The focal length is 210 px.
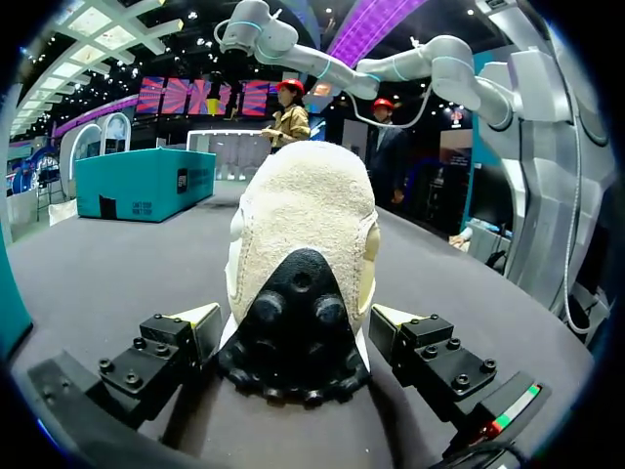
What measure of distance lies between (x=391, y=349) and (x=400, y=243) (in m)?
0.319

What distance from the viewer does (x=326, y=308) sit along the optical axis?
61mm

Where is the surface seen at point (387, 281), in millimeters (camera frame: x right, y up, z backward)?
(94, -55, -222)

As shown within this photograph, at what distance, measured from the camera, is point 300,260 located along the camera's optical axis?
0.205 ft

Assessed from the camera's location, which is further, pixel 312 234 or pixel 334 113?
pixel 334 113

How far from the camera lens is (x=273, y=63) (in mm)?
493

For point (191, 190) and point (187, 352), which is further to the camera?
point (191, 190)

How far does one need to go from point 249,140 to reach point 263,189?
20.121 feet

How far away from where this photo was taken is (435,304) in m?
0.179

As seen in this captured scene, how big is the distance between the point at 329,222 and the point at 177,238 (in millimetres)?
284

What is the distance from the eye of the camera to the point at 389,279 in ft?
0.743

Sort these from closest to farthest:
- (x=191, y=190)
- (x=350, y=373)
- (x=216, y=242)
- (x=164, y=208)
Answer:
(x=350, y=373) → (x=216, y=242) → (x=164, y=208) → (x=191, y=190)

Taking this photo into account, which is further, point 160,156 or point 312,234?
point 160,156

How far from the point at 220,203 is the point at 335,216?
1.716 feet

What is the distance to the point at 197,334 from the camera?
7.1 centimetres

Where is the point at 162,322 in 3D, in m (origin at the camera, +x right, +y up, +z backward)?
(-0.056, -0.035, -0.061)

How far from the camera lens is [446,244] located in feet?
1.275

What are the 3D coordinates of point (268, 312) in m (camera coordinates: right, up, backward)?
(-0.012, -0.024, -0.061)

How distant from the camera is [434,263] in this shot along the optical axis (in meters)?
0.285

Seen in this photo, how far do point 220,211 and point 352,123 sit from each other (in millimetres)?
6106

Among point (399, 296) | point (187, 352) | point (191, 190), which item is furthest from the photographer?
point (191, 190)

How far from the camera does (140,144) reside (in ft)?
12.944

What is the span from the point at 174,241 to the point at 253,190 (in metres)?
0.252
